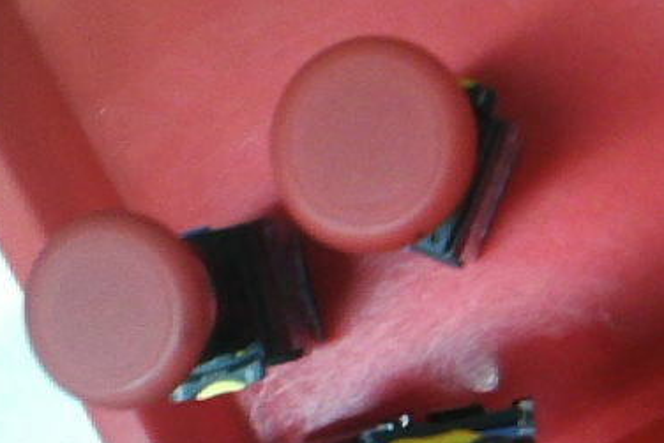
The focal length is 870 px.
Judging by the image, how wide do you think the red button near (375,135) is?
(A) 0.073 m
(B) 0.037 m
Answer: (B)
